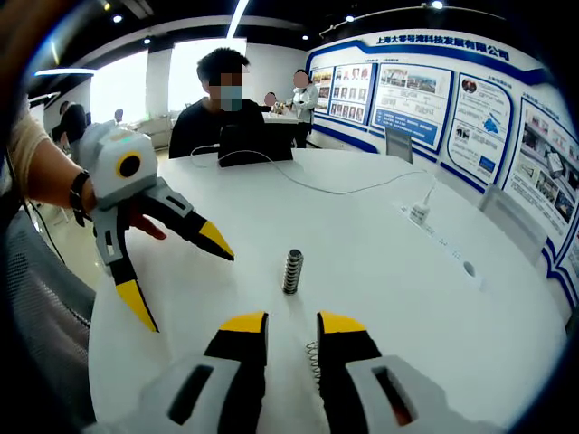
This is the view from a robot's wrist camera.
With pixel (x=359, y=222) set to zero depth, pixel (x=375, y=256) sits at -0.069 m.
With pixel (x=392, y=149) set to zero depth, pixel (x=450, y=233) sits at -1.212 m.
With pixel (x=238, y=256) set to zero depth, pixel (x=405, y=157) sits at 1.397 m.
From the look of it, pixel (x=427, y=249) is 0.286 m from the camera.
